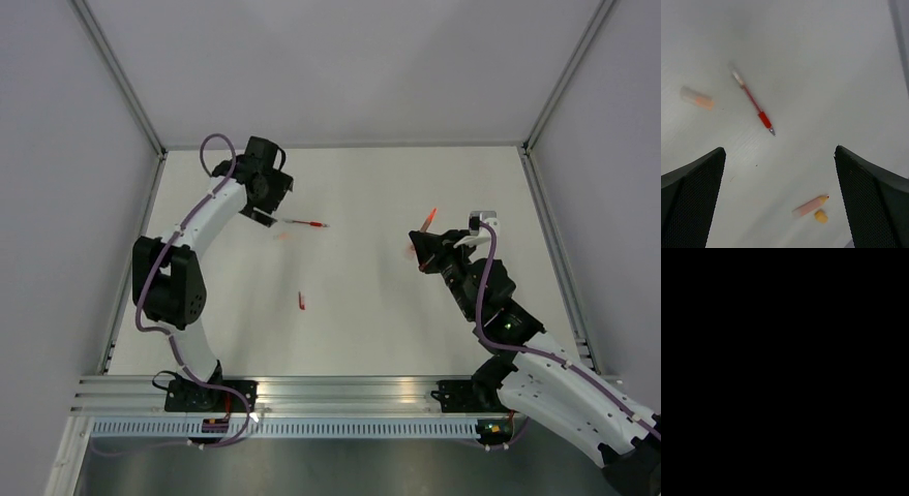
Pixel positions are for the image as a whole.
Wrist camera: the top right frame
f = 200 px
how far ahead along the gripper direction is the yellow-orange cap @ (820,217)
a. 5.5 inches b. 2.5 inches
b
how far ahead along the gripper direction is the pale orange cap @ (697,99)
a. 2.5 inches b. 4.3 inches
b
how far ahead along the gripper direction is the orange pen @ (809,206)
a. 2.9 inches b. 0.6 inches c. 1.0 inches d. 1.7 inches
a
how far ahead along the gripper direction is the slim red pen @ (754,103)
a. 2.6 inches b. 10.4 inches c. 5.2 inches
c
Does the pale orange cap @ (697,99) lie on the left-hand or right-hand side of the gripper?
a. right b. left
b
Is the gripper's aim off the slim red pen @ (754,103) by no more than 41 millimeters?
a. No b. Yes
a
